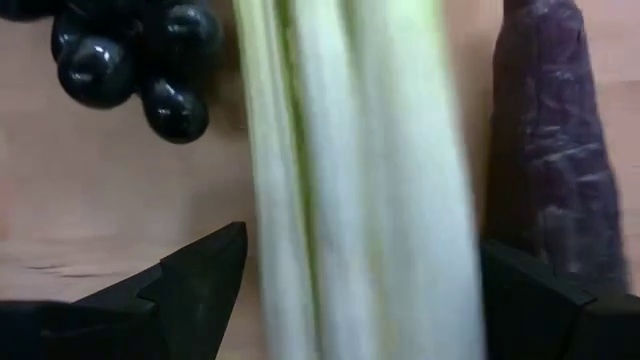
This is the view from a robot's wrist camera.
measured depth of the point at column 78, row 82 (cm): 9.0
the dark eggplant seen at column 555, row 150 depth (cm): 8.8
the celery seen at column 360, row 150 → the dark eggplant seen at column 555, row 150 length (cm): 5.4
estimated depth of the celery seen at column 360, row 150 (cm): 8.6
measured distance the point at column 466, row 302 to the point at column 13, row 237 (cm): 15.7
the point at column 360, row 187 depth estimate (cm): 8.6
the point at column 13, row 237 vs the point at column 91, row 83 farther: point at column 13, row 237
